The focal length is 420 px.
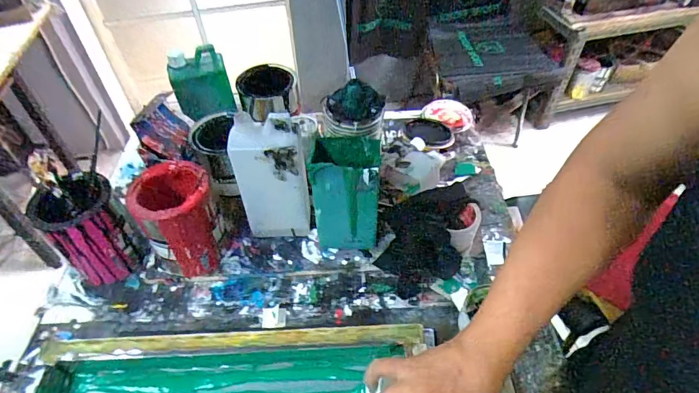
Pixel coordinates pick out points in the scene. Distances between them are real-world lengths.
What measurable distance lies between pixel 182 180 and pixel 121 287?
21.2cm

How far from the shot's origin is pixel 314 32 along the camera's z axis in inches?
55.21

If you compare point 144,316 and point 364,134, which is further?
point 364,134

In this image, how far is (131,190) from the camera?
1.868 feet

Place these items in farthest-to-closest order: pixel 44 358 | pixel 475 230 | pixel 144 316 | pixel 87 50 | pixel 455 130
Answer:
pixel 87 50, pixel 455 130, pixel 475 230, pixel 144 316, pixel 44 358

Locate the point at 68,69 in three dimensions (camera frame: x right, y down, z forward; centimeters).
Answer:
(-119.1, -53.7, 178.1)

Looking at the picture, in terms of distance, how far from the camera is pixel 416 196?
73.2 centimetres

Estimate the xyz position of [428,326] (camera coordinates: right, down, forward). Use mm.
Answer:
(115, 189, 610)

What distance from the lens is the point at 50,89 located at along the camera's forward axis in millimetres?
1759

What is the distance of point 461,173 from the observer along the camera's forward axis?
0.81 metres

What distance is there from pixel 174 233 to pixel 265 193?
0.448ft

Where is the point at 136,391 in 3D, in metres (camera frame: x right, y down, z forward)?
(-0.277, 0.254, 0.547)

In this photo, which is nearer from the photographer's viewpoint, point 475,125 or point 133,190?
point 133,190

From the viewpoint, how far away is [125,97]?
210.3 cm

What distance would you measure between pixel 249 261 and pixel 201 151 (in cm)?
18.8

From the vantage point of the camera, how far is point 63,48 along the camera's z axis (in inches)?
67.84

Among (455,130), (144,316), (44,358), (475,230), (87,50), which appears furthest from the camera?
(87,50)

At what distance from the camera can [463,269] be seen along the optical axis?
66.8 cm

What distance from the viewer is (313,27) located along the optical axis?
1.39 m

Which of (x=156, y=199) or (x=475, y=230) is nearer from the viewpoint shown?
(x=156, y=199)

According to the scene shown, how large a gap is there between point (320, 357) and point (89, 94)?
187.3 cm

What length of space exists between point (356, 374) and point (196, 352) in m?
0.21

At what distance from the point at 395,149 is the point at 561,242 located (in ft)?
1.23
